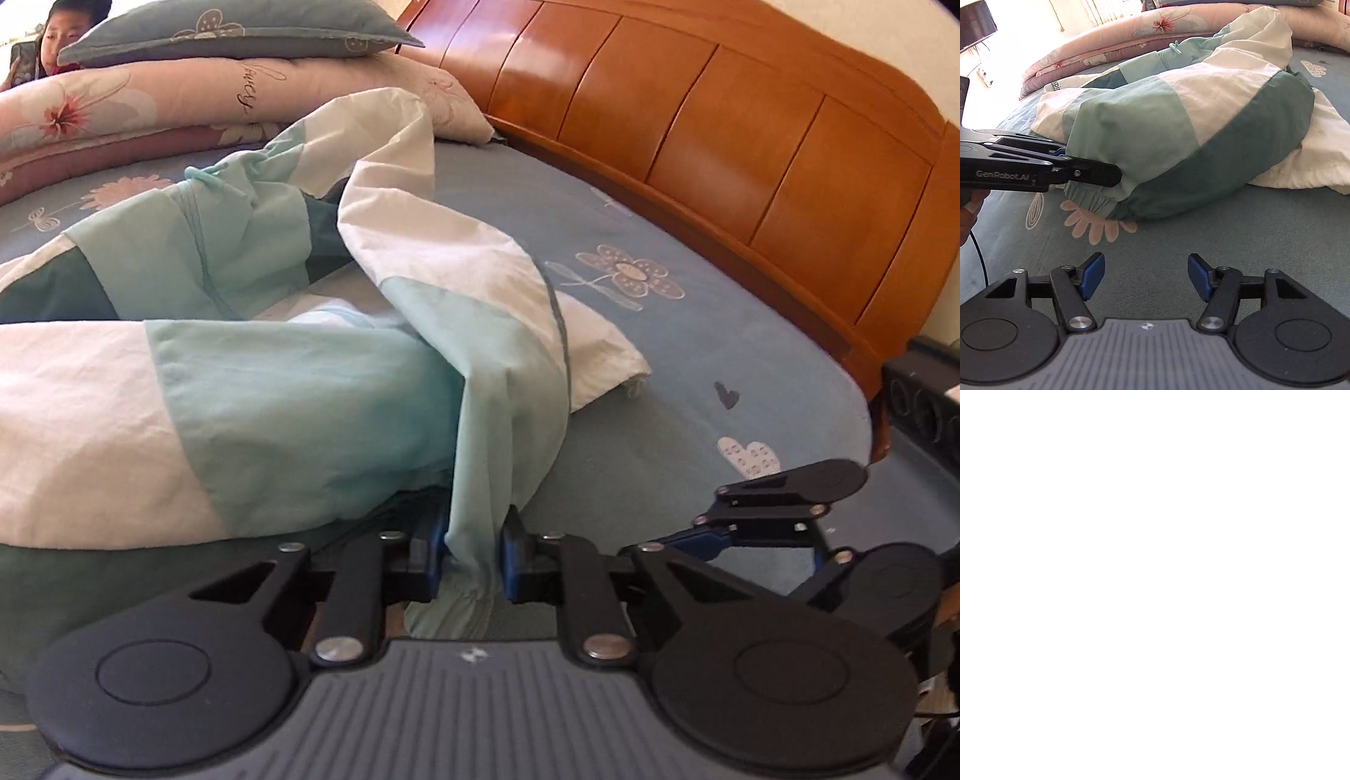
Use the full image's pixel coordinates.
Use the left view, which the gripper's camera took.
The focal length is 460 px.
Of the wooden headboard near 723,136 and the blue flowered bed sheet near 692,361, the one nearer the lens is the blue flowered bed sheet.
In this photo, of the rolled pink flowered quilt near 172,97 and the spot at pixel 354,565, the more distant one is the rolled pink flowered quilt near 172,97.
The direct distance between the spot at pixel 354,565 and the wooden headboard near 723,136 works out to 97 cm.
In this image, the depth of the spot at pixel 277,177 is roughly 31 cm.
